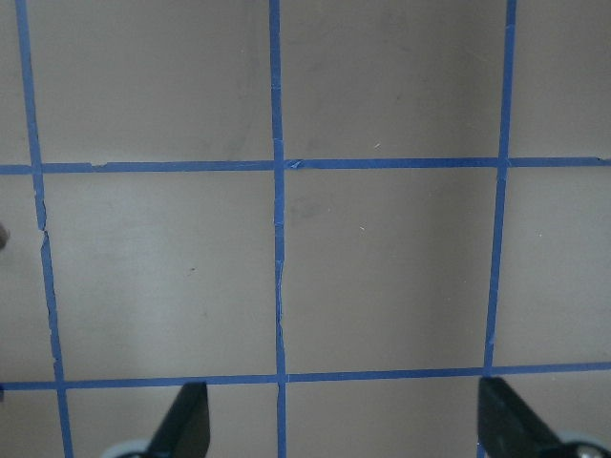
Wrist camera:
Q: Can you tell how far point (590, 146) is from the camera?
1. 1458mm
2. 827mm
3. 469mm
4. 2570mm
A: 3. 469mm
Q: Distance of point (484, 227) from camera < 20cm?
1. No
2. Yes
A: 1. No
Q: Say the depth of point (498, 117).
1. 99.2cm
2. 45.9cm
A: 2. 45.9cm
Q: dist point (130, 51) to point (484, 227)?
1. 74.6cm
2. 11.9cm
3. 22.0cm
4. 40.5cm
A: 4. 40.5cm
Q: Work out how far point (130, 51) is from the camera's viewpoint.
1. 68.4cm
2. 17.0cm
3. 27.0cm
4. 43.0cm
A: 4. 43.0cm
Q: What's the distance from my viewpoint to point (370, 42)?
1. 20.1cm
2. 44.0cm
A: 2. 44.0cm
